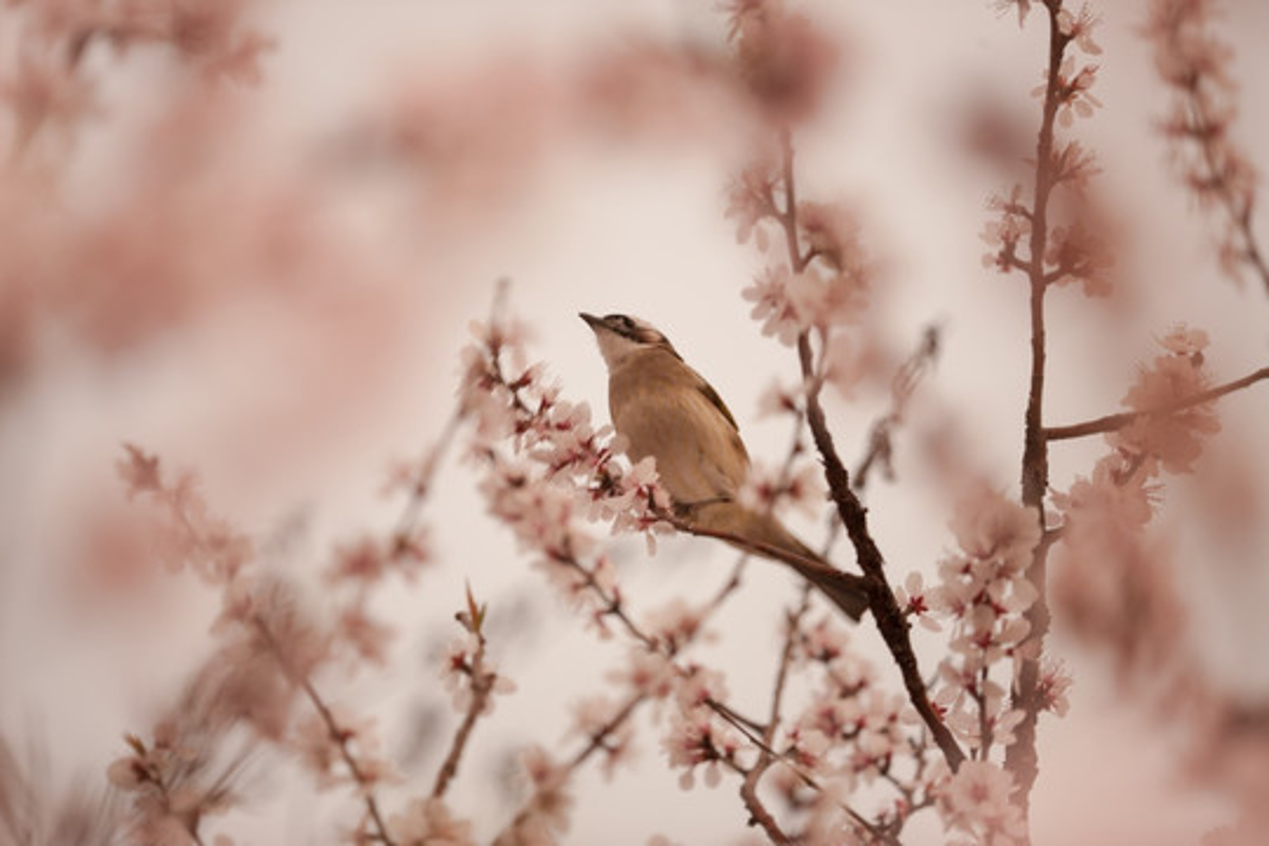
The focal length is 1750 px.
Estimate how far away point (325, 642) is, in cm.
72.4
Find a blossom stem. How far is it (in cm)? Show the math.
Location: (856, 511)
Opposite edges: (781, 135), (955, 769)
Size in pixels = √((955 - 781)² + (769 - 135)²) = 657 px
Actual size ≈ 27.0 cm
Distance from the camera = focal length · actual size / size in pixels = 1750 · 27.0 / 657 = 71.9 cm
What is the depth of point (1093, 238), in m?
0.769
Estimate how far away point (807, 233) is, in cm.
72.8
